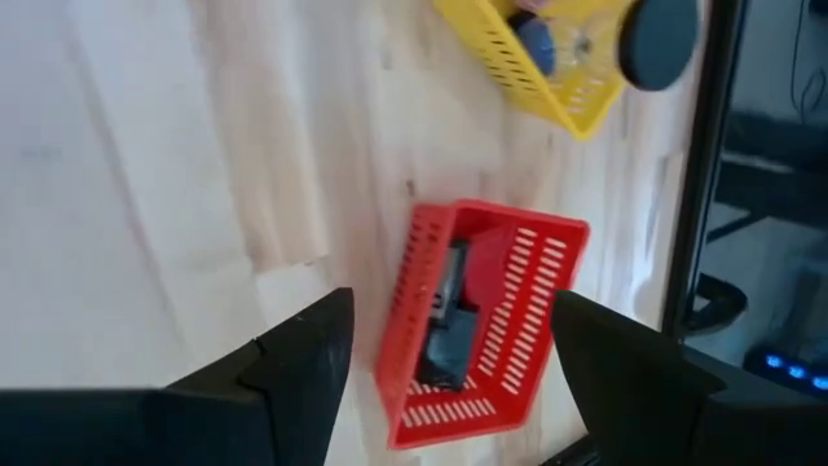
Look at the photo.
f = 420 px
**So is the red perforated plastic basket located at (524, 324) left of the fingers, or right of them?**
Right.

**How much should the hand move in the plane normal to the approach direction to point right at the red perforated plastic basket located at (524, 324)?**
Right: 68 mm, then down: 110 mm.

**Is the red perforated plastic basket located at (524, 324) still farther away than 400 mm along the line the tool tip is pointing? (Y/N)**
N

